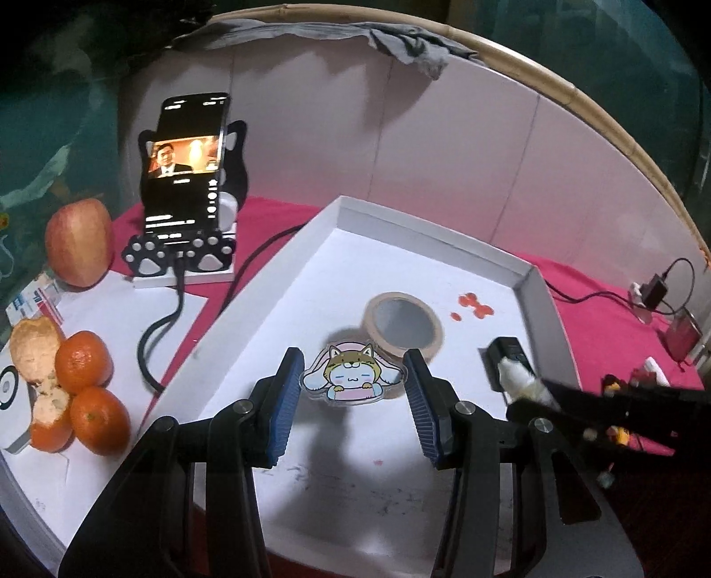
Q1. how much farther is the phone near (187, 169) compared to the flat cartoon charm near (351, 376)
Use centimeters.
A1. approx. 8.4 cm

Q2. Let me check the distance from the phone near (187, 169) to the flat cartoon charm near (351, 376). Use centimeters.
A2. approx. 21.9 cm

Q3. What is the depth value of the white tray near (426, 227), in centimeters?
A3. approx. 29.3 cm

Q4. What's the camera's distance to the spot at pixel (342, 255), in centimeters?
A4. approx. 28.0 cm

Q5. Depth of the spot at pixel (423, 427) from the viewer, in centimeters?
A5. approx. 8.2 cm

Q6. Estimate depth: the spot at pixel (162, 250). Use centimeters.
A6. approx. 18.4 cm

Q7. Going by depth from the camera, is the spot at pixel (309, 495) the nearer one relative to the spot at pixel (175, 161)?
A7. yes

